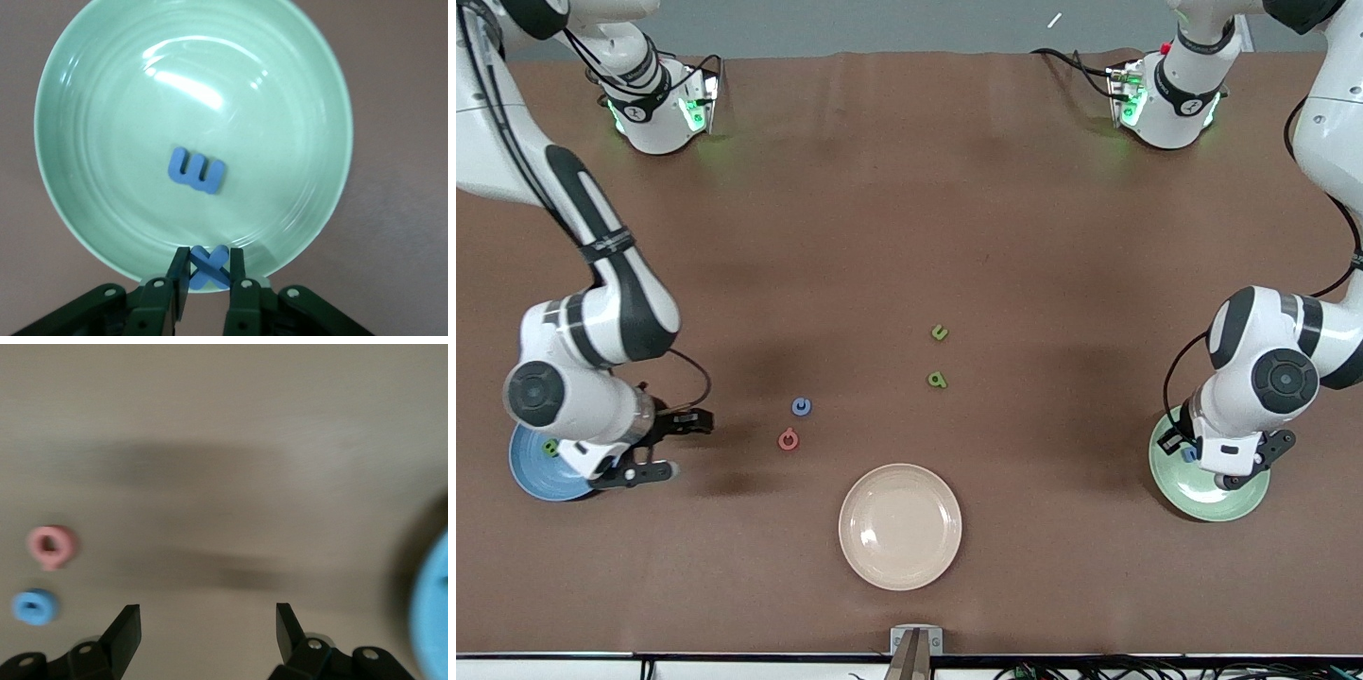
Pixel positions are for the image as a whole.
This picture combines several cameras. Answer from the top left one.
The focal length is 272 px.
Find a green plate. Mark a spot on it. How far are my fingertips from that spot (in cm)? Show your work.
Where the fingertips would meet: pixel (209, 273), depth ≈ 16.4 cm
Green plate: pixel (91, 84), depth ≈ 18.1 cm
Ahead = object depth - fingertip depth = 18.1 - 16.4 = 1.7 cm
Right of the fingertips ≈ -8.1 cm
Down from the fingertips ≈ -12.1 cm
Distance = √(ahead² + right² + down²) = √(1.7² + (-8.1)² + (-12.1)²) = 14.7 cm
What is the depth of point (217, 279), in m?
0.153
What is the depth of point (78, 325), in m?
0.092
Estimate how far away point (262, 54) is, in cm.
17.1
